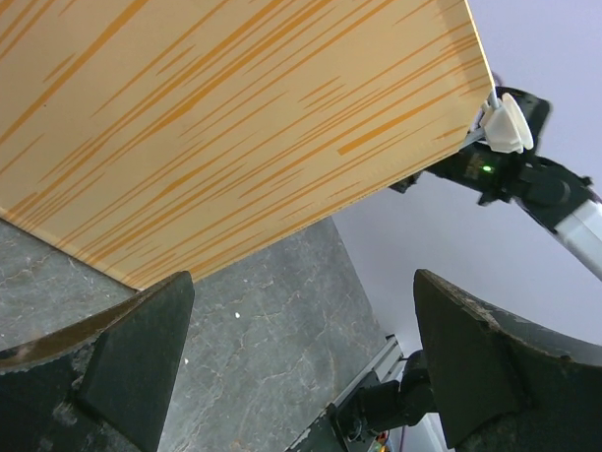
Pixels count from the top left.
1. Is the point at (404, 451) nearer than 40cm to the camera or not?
no
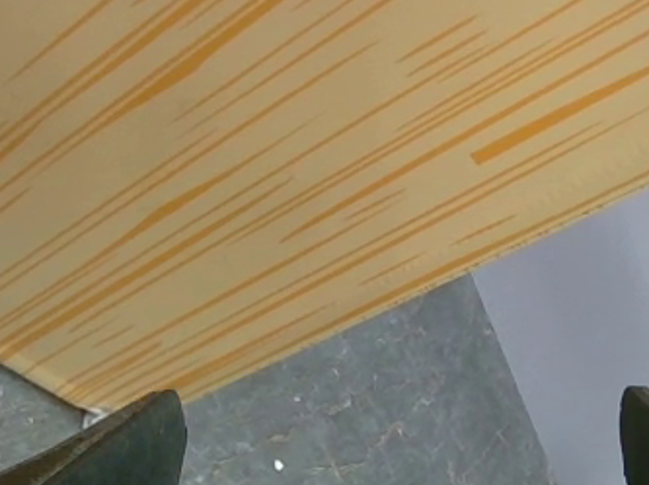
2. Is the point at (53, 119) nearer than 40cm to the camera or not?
yes
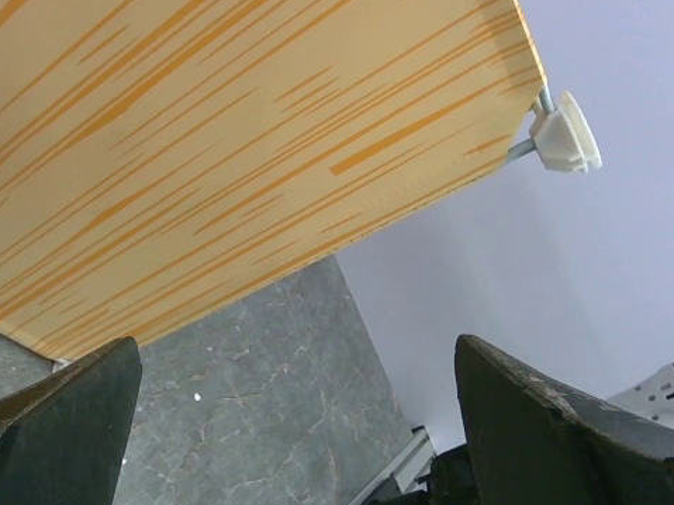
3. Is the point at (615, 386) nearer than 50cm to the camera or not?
no
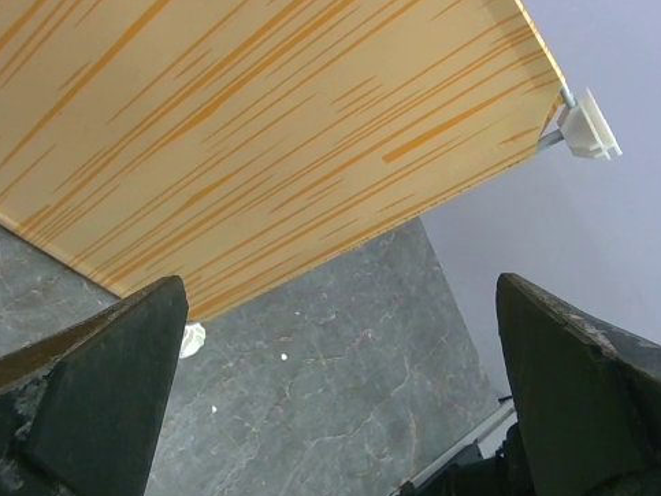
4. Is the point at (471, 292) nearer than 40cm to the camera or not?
no
